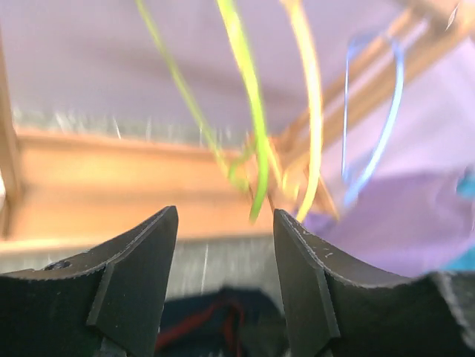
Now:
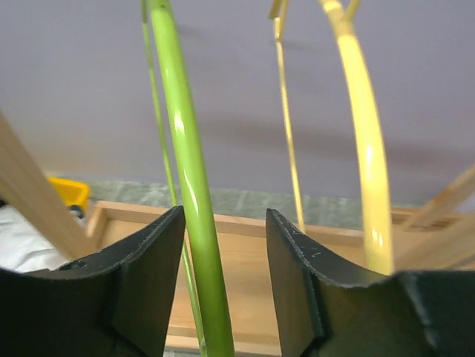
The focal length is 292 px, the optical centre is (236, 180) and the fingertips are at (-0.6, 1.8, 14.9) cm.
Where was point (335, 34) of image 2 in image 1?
[289, 12]
